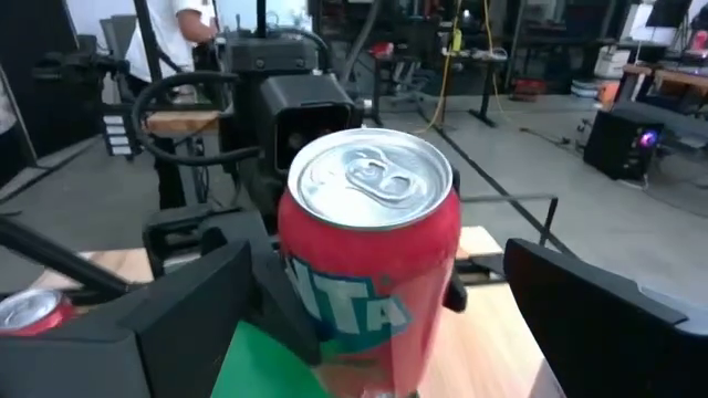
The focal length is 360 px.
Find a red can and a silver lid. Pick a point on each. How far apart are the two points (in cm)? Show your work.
Red can: pixel (370, 208), depth ≈ 10.7 cm
Silver lid: pixel (370, 178), depth ≈ 11.7 cm
Offset across the image ≈ 0.9 cm
Depth offset = 11.7 - 10.7 = 1.0 cm
Straight-line distance = sqrt(offset across the image^2 + depth offset^2) = sqrt(0.9^2 + 1.0^2) = 1.3 cm
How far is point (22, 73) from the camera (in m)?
2.830
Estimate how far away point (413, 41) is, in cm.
402.0
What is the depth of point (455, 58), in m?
4.002
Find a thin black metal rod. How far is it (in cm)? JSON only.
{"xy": [20, 239], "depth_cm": 39.2}
